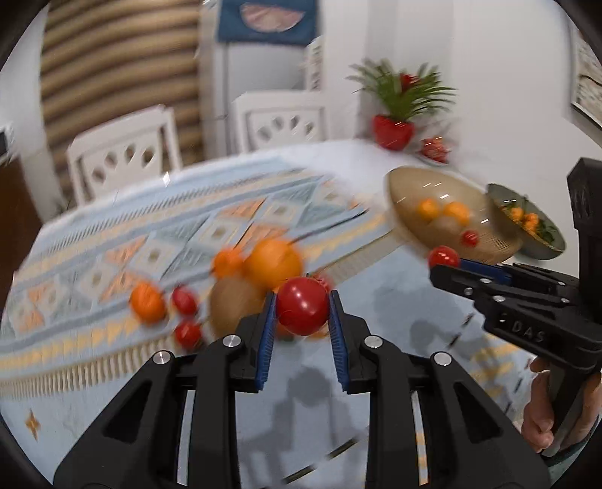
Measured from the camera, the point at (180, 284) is 24 cm away.
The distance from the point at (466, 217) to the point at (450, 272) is 29 cm.
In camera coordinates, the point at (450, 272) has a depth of 14 cm.
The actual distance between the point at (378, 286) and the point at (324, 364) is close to 12 cm.
